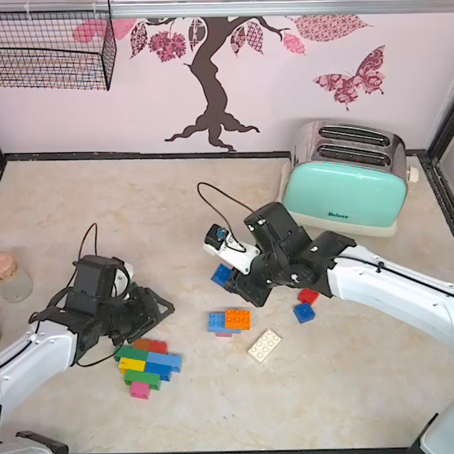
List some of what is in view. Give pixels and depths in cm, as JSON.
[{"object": "blue 2x3 brick", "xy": [164, 372], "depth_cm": 86.6}, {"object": "yellow lego brick", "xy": [125, 365], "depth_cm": 85.3}, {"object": "cork stoppered glass bottle", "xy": [13, 282], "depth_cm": 91.7}]
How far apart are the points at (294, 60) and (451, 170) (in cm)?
53.9
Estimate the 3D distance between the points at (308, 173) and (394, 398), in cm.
46.3
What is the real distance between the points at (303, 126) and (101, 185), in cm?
52.1
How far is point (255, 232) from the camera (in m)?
0.69
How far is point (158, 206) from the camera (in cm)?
112.9
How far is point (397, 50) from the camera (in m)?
1.08
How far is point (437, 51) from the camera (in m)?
1.08
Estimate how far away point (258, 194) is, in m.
1.16
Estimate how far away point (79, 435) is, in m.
0.80
